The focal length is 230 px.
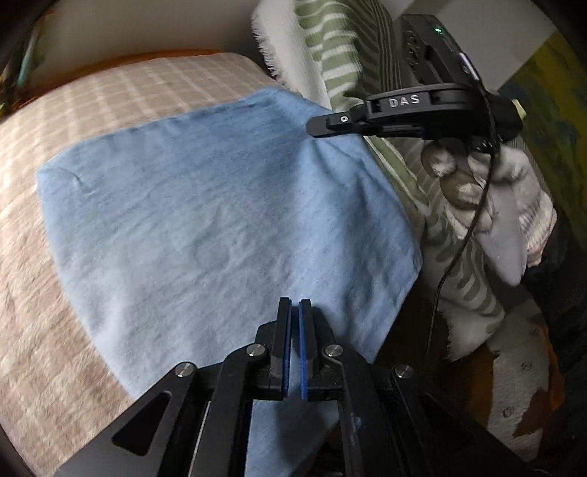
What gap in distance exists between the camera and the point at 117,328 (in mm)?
107

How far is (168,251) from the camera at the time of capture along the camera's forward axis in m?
0.142

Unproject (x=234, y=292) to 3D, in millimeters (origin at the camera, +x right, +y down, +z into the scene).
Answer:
(-37, 34, 139)

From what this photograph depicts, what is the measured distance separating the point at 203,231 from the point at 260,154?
0.088 m

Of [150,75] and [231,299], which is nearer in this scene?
[231,299]

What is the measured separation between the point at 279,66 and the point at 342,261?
50.3 centimetres

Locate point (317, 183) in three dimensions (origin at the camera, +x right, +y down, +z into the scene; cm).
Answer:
(1.9, -4.4, 17.9)

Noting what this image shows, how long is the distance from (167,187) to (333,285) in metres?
0.150

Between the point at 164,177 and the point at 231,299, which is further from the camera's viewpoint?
the point at 164,177

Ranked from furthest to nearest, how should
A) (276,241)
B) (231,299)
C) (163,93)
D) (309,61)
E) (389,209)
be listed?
(309,61)
(163,93)
(389,209)
(276,241)
(231,299)

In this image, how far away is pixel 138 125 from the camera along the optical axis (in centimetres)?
19.0

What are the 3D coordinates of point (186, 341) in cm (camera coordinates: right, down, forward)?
(-6.4, 6.1, 11.6)

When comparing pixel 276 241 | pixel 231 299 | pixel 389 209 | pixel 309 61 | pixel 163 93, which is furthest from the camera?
pixel 309 61

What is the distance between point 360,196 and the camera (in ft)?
0.591

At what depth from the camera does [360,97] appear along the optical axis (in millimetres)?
423

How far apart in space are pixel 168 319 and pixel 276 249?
0.283ft

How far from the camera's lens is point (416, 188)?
43.9cm

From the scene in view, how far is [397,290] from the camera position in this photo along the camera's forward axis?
0.153 meters

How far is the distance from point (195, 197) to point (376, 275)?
14.7cm

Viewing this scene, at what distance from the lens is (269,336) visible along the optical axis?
0.092 metres

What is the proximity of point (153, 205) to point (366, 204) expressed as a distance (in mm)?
171

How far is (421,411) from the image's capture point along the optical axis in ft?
0.147

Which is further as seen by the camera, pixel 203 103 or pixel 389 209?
pixel 203 103
